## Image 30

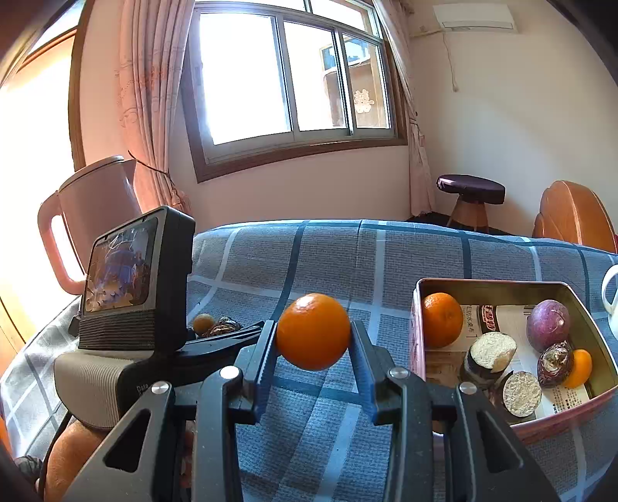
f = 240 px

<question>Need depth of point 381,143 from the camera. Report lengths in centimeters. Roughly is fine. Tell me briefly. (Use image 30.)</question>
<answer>Close to 165 cm.</answer>
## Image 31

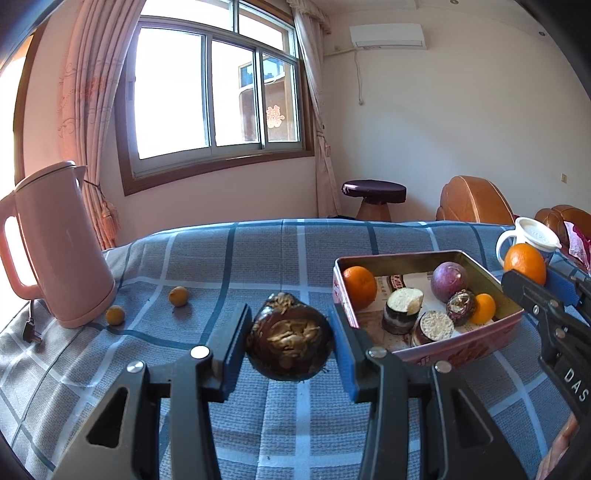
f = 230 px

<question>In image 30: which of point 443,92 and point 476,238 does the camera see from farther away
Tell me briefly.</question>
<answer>Looks like point 443,92.</answer>
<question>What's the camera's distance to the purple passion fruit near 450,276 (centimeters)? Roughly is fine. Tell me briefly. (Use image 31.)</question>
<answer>Maybe 21 cm.</answer>
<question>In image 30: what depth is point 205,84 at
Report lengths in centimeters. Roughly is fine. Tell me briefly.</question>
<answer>Looks like 83 cm.</answer>
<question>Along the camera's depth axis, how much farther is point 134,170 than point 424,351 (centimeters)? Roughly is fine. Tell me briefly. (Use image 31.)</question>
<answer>Depth difference is 74 cm.</answer>
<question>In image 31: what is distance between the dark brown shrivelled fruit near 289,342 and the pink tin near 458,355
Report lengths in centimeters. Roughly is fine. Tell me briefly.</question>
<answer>Roughly 16 cm in a straight line.</answer>
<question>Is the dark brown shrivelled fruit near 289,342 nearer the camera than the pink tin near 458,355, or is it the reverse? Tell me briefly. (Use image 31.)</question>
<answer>The dark brown shrivelled fruit, I think.</answer>
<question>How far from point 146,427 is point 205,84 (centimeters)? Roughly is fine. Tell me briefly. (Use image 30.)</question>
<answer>Roughly 131 cm in a straight line.</answer>
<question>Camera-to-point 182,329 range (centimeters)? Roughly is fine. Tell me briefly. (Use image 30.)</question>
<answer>Roughly 10 cm from the viewpoint.</answer>
